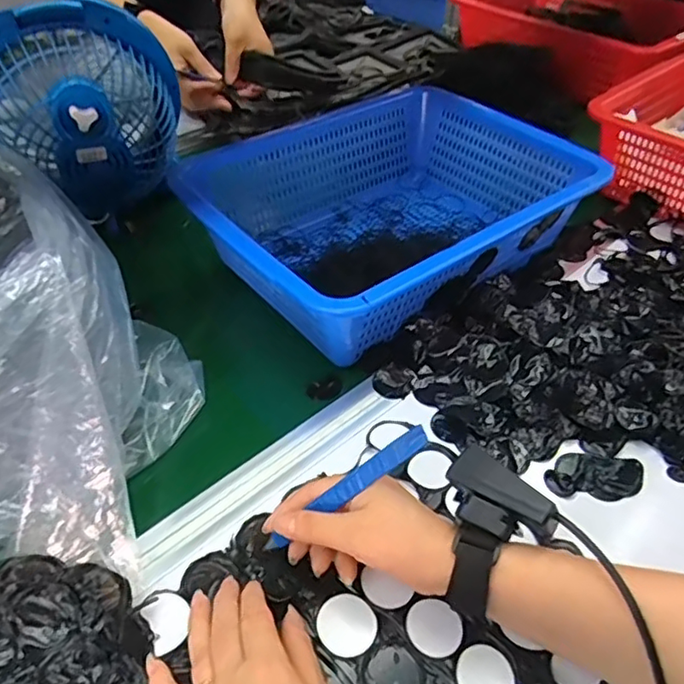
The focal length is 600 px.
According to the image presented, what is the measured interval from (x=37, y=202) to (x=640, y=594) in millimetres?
450

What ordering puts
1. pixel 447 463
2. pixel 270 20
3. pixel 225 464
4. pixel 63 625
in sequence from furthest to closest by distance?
1. pixel 270 20
2. pixel 225 464
3. pixel 447 463
4. pixel 63 625

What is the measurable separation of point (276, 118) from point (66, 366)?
1.956 ft

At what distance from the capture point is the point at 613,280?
649 mm

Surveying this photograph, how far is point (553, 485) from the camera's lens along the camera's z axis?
0.48 m

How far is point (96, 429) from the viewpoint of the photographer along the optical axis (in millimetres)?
381

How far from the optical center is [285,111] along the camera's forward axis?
2.803ft

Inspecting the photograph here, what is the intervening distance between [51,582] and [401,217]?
54.3 cm

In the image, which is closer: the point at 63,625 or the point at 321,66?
the point at 63,625

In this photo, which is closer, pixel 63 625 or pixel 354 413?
pixel 63 625

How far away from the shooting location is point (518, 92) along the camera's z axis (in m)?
0.87

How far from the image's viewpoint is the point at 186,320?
0.75 m

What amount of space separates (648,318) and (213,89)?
623 millimetres

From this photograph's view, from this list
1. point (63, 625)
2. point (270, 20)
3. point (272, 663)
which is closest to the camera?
point (272, 663)

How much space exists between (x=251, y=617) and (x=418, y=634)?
0.11 metres

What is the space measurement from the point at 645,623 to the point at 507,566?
0.249ft

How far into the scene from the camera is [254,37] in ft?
2.72

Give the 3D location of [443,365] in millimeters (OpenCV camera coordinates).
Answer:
(93, 22, 553)

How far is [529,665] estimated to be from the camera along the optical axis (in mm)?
382

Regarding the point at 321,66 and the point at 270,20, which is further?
the point at 270,20

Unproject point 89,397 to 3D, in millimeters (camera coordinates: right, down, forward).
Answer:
(-159, 34, 376)

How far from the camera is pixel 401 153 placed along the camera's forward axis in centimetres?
77.7

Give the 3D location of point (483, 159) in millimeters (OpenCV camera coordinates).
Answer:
(172, -222, 729)
